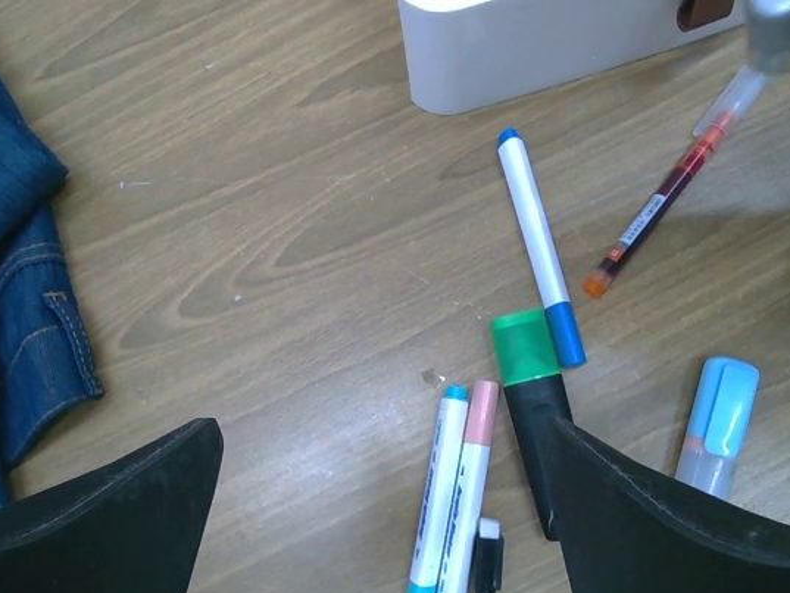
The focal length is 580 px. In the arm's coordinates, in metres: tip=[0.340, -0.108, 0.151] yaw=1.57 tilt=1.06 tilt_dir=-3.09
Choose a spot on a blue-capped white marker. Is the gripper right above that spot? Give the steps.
Blue-capped white marker: pixel (512, 153)
Spot straight below the gripper: (418, 449)
Gap right in the picture ≈ 0.050 m
Gap up in the picture ≈ 0.144 m
Picture right, in the arm's axes = (cos(yaw), sin(yaw)) = (cos(1.57), sin(1.57)) = (0.001, 1.000)
Picture up, in the arm's axes = (-sin(yaw), cos(yaw)) = (-1.000, 0.001)
Move = gap right × picture right + gap up × picture up = 0.050 × (0.001, 1.000) + 0.144 × (-1.000, 0.001) = (-0.144, 0.050) m
New position = tip + move = (0.340, -0.108) + (-0.144, 0.050) = (0.196, -0.058) m
Distance to move = √((-0.144)² + 0.050²) = 0.152 m
Lined up (within 0.02 m)? 0.152 ≥ 0.02, so no
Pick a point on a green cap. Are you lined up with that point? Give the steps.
Green cap: pixel (522, 339)
Spot straight below the gripper: (418, 449)
Gap right in the picture ≈ 0.050 m
Gap up in the picture ≈ 0.050 m
Picture right, in the arm's axes = (cos(yaw), sin(yaw)) = (cos(1.57), sin(1.57)) = (0.001, 1.000)
Picture up, in the arm's axes = (-sin(yaw), cos(yaw)) = (-1.000, 0.001)
Move = gap right × picture right + gap up × picture up = 0.050 × (0.001, 1.000) + 0.050 × (-1.000, 0.001) = (-0.050, 0.050) m
New position = tip + move = (0.340, -0.108) + (-0.050, 0.050) = (0.290, -0.058) m
Distance to move = √((-0.050)² + 0.050²) = 0.071 m
Lined up (within 0.02 m)? 0.071 ≥ 0.02, so no
